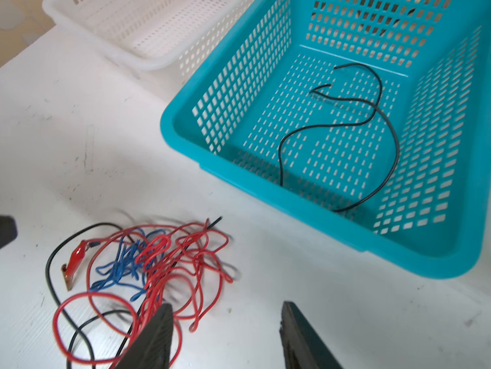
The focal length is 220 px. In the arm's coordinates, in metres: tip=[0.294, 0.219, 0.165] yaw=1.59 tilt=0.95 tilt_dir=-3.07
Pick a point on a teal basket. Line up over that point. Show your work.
Teal basket: pixel (432, 45)
Spot straight below the gripper: (236, 316)
Error right in the image ≈ 0.278 m
Error up in the image ≈ 0.308 m
Image right, in the arm's axes = (cos(yaw), sin(yaw)) = (cos(1.59), sin(1.59)) = (-0.019, 1.000)
Image up, in the arm's axes = (-sin(yaw), cos(yaw)) = (-1.000, -0.019)
Move = error right · image right + error up · image up = 0.278 · (-0.019, 1.000) + 0.308 · (-1.000, -0.019) = (-0.313, 0.272) m
New position = tip + move = (0.294, 0.219) + (-0.313, 0.272) = (-0.019, 0.491) m
Distance to move = √((-0.313)² + 0.272²) = 0.415 m
Lined up before moving (within 0.02 m)? 0.415 ≥ 0.02, so no
